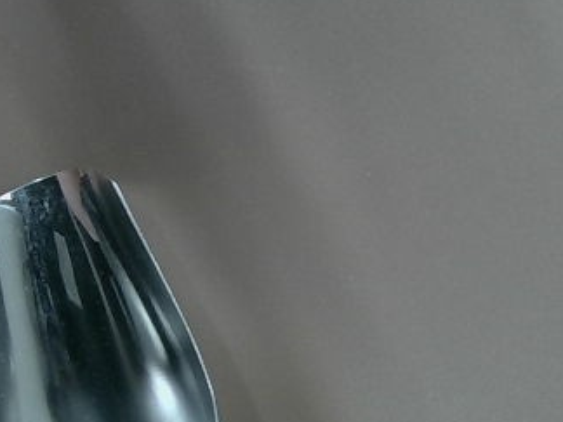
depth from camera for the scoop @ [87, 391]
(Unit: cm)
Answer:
29.5 cm
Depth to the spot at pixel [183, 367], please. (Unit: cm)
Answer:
28.7 cm
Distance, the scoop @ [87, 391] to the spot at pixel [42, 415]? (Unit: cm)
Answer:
2.0 cm
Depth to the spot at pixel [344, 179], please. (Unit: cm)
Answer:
30.7 cm
